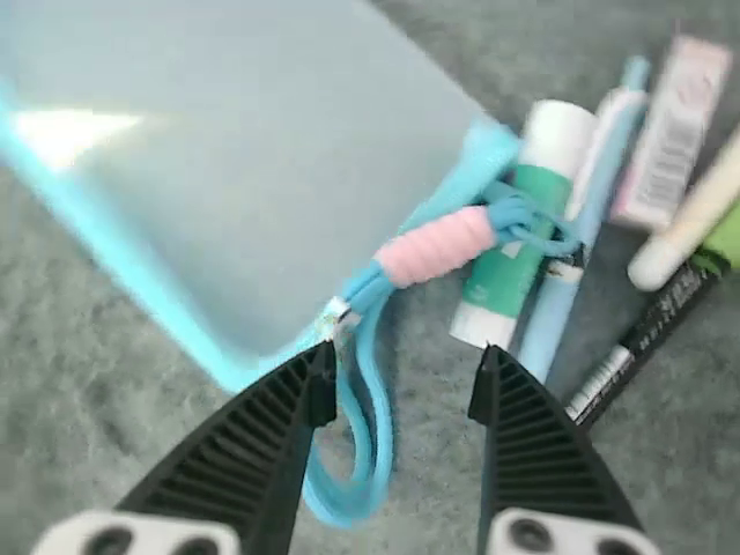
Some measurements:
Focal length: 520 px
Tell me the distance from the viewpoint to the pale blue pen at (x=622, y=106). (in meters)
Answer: 0.181
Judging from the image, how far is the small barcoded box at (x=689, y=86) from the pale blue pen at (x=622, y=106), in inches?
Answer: 0.8
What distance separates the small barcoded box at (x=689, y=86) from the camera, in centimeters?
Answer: 17.0
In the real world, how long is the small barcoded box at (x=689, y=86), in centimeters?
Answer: 6.7
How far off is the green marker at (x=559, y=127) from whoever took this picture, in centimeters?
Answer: 17.3
